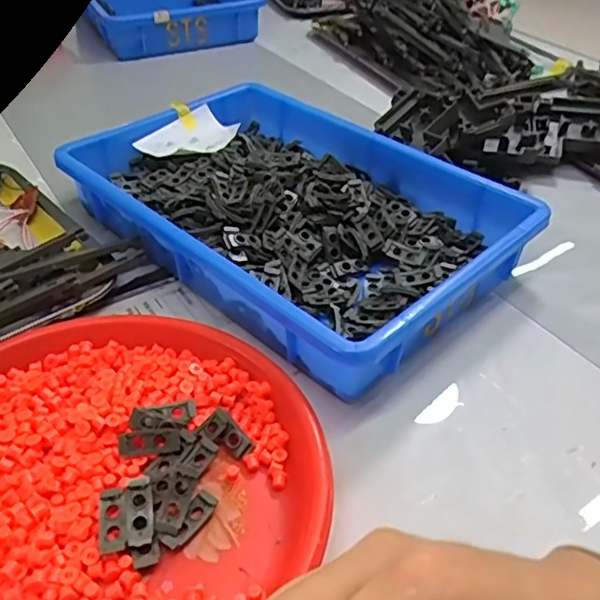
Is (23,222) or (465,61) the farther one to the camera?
(465,61)

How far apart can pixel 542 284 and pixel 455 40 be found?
16.83 inches

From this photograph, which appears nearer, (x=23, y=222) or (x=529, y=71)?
(x=23, y=222)

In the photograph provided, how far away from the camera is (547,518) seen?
0.346 meters

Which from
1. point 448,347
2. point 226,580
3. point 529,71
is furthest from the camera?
point 529,71

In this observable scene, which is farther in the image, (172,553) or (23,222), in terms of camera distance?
(23,222)

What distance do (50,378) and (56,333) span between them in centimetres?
3.5

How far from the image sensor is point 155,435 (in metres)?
0.366

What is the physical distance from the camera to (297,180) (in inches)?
21.98

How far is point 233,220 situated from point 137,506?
0.250 m

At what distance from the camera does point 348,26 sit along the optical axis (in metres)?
0.939

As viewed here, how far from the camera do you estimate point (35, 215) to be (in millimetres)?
558

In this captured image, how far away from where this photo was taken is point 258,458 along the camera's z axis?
14.42 inches

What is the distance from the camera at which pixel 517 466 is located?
0.377 metres

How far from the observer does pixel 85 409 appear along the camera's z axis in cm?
37.9

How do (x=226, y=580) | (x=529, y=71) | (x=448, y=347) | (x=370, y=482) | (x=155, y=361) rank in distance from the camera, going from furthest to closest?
(x=529, y=71) → (x=448, y=347) → (x=155, y=361) → (x=370, y=482) → (x=226, y=580)

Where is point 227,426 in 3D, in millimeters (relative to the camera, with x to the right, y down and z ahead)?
(-45, 78, 373)

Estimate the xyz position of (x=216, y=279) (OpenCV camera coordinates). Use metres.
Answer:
(-0.061, -0.015, 0.443)

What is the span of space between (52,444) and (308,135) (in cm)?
41.9

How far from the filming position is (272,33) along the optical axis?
102.4 centimetres

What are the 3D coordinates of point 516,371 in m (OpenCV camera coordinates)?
(0.155, 0.051, 0.433)

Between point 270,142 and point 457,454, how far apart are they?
15.84 inches

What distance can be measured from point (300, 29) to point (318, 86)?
217mm
